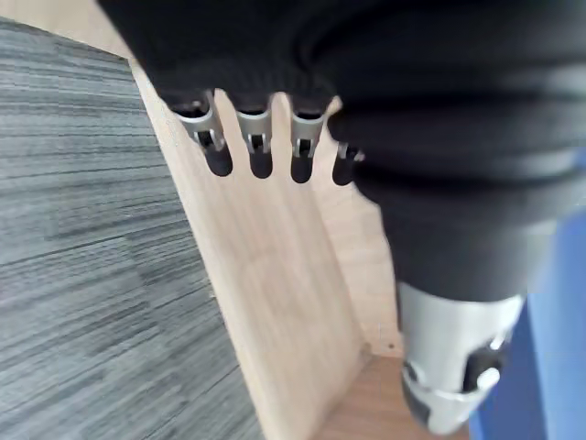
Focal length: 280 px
Relative to the camera, the point at [8, 299] sits at a depth of 34.4 cm.
Looking through the camera, the point at [194, 349] is about 50.3 cm away.
Measured in 3D, the distance from the point at [211, 302] to the point at [89, 183] is 29.0 cm.
The camera is separated from the point at [211, 302] by 54.7 cm.
The point at [89, 183] appears at a camera distance of 44.3 cm.
Relative to the camera, the point at [168, 347] sits at a depth of 47.3 cm.
The photo places the point at [151, 298] at a depth of 47.1 cm.
The point at [402, 408] and the point at [168, 347] sit about 45.6 cm from each other.
